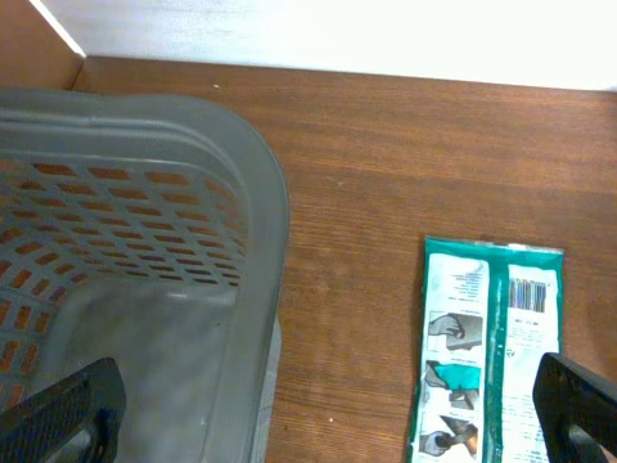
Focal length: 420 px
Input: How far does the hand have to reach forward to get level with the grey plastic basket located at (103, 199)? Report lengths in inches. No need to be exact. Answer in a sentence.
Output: The forward offset of the grey plastic basket from the gripper's fingertips along the gripper's pointing direction is 7 inches.
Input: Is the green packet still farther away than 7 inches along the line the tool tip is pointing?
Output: Yes
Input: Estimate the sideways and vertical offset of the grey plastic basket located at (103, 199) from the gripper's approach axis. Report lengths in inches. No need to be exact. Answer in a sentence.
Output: Aligning the claw with the grey plastic basket located at (103, 199) in the gripper frame takes 6 inches to the left and 1 inch down.
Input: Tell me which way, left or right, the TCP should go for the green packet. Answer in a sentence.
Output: With the gripper as reference, the green packet sits to the right.
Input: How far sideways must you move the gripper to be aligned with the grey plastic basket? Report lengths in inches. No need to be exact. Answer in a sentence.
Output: The side-to-side move that centers the gripper on the grey plastic basket is 6 inches to the left.
